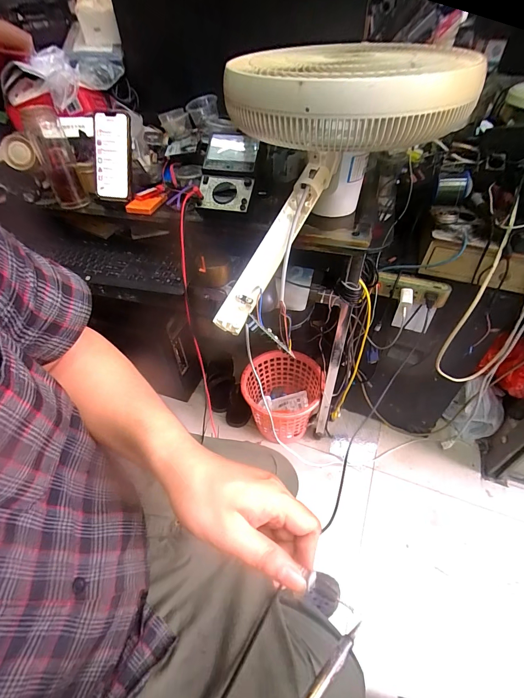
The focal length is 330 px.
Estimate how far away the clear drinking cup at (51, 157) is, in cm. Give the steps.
Edge pixels: (33, 106), (76, 209)
Actual size ≈ 22.7 cm
Size in pixels = √((76 - 33)² + (209 - 106)²) = 112 px
Distance from the camera = focal length · actual size / size in pixels = 330 · 22.7 / 112 = 66.9 cm
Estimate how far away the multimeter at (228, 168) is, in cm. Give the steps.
Edge pixels: (233, 134), (223, 211)
Actual size ≈ 14.7 cm
Size in pixels = √((233 - 223)² + (211 - 134)²) = 78 px
Distance from the camera = focal length · actual size / size in pixels = 330 · 14.7 / 78 = 62.2 cm
